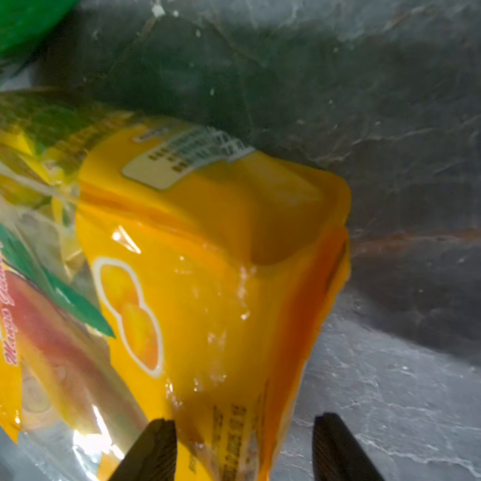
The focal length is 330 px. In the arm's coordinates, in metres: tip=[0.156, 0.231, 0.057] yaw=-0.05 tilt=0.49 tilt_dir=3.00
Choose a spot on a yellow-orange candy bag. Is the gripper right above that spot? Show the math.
Yellow-orange candy bag: pixel (148, 261)
Where the gripper would land: (246, 445)
Gap right in the picture ~ -0.023 m
Gap up in the picture ~ 0.052 m
Picture right, in the arm's axes = (cos(yaw), sin(yaw)) = (cos(-0.05), sin(-0.05)) = (0.999, -0.050)
Picture up, in the arm's axes = (-sin(yaw), cos(yaw)) = (0.050, 0.999)
Move = gap right * picture right + gap up * picture up = -0.023 * (0.999, -0.050) + 0.052 * (0.050, 0.999) = (-0.020, 0.053) m
New position = tip + move = (0.156, 0.231) + (-0.020, 0.053) = (0.136, 0.284) m
Distance to move = sqrt((-0.020)**2 + 0.053**2) = 0.057 m
Lined up (within 0.02 m)? 0.057 >= 0.02, so no
